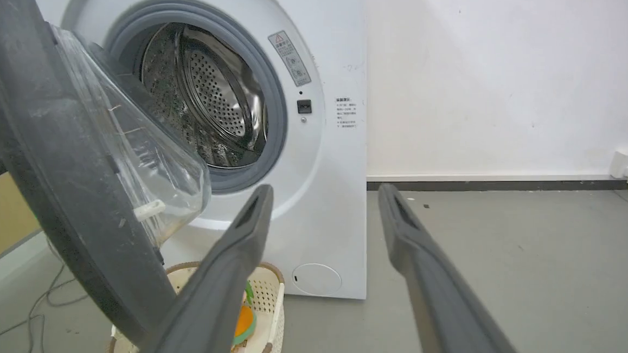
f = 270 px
Can you tell how far the drum at column 214, row 99 is from the camera? 861 mm
Report the point-to-point distance between the spot at column 594, row 290 and the drum at column 214, row 99. 1157 mm
What's the depth of the spot at column 606, row 31 in this frame? 690 mm
Which is closer: the spot at column 534, row 315, the spot at column 53, row 327? the spot at column 534, row 315
The spot at column 475, row 125 is how far from the camera? 872 mm
Give me the range from the camera to the spot at column 428, row 95. 853 mm
